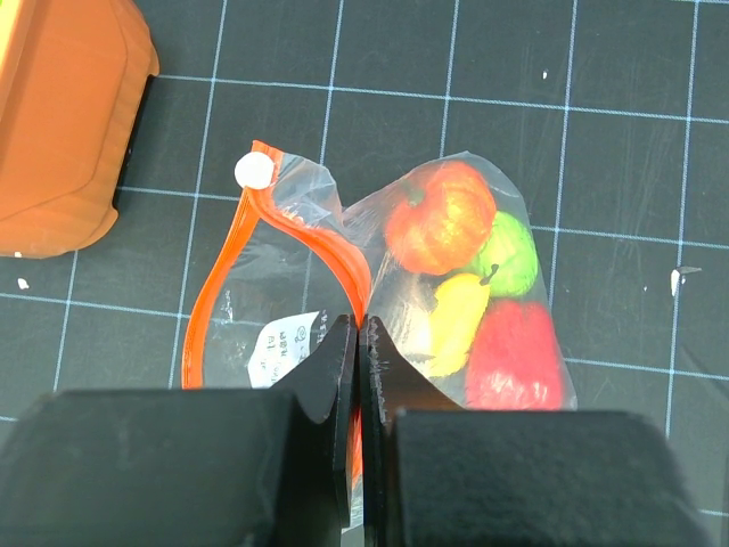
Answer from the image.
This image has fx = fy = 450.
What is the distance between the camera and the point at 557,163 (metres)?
It's roughly 0.38 m from the lens.
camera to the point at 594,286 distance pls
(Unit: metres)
Around 0.38 m.
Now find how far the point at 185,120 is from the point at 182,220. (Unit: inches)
Looks like 4 in.
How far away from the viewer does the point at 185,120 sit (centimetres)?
Its depth is about 40 cm.
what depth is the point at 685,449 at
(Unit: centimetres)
That's 36 cm.
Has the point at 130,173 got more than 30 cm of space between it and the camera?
Yes.
